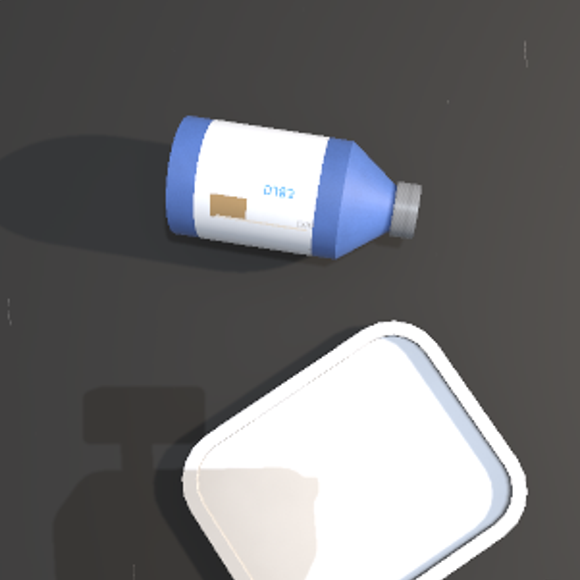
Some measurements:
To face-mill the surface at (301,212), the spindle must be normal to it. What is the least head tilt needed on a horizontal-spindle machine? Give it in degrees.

56 degrees

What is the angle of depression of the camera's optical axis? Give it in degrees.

79 degrees

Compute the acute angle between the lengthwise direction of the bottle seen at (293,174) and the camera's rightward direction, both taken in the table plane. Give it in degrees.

10 degrees

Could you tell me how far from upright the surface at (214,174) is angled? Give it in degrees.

79 degrees

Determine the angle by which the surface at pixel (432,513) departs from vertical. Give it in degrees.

90 degrees

